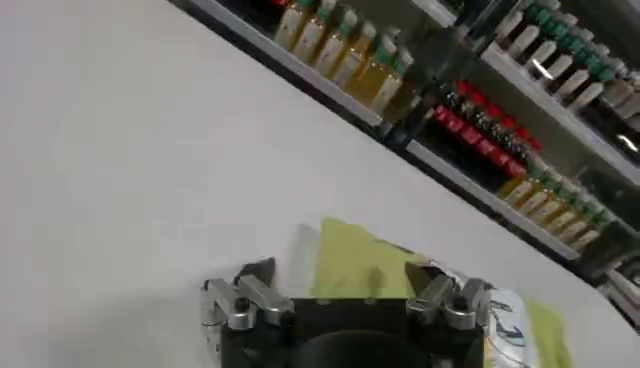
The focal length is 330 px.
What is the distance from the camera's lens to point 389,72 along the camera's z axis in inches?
41.68

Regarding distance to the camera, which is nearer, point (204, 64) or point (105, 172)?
point (105, 172)

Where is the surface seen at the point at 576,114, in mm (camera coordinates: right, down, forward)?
(866, -250, 1109)

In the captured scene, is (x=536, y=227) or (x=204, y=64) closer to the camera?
(x=204, y=64)

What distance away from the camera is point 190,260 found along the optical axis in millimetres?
192

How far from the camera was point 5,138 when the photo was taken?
0.180 meters

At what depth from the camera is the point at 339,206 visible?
1.135 ft

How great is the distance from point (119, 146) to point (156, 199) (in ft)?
0.167

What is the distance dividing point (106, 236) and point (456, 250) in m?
0.407

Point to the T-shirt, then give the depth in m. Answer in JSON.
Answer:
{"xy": [364, 265], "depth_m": 0.291}

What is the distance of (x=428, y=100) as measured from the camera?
96.8cm

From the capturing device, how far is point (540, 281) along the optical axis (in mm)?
569

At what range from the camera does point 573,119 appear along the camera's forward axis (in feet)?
3.533

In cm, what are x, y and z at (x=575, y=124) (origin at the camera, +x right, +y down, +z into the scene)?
(84.4, -21.1, 108.4)

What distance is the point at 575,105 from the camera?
109.4 centimetres

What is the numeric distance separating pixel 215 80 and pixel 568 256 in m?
1.502

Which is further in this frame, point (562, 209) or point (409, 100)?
point (562, 209)

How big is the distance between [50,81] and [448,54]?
931 mm
